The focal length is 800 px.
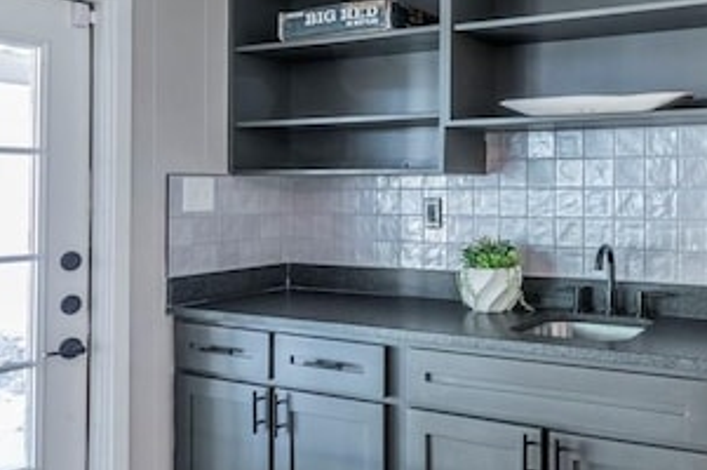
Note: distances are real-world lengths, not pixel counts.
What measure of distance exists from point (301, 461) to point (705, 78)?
1.75 meters

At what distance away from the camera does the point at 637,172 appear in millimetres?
2496

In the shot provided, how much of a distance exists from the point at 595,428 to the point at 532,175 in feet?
3.24

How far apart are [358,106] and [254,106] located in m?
0.40

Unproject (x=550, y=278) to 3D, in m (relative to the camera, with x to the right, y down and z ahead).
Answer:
(0.68, 0.15, 2.72)

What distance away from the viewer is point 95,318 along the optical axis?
2.81m

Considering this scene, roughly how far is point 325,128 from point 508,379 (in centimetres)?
142

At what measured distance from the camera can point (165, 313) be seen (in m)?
2.99

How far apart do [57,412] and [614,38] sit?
83.6 inches

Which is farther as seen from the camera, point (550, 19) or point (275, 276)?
point (275, 276)

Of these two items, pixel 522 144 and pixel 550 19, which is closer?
pixel 550 19

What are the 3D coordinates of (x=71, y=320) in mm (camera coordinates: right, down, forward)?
(-855, 254, 2755)

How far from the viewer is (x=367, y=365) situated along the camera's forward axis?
2.49 m

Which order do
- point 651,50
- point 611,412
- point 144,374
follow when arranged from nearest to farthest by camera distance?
point 611,412
point 651,50
point 144,374

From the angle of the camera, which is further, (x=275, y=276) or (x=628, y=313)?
(x=275, y=276)

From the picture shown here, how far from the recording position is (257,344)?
2.76 meters

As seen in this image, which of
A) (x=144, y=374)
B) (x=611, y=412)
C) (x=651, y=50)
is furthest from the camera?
(x=144, y=374)

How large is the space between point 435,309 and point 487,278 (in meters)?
0.26

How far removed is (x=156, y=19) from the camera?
2.87 metres

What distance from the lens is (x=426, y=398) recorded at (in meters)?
2.37

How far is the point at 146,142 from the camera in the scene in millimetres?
2862

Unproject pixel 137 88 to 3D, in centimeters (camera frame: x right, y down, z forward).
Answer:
(-70, -50, 281)

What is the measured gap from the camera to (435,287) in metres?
3.01
